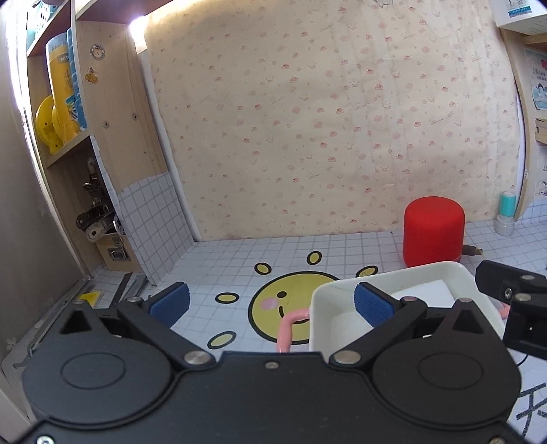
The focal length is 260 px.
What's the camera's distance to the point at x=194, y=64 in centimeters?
31.5
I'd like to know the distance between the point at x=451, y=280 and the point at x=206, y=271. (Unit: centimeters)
32.6
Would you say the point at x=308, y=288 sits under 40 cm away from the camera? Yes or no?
Yes
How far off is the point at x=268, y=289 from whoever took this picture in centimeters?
31.1
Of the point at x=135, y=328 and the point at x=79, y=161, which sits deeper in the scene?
point at x=79, y=161
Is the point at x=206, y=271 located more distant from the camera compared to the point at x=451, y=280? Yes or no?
Yes
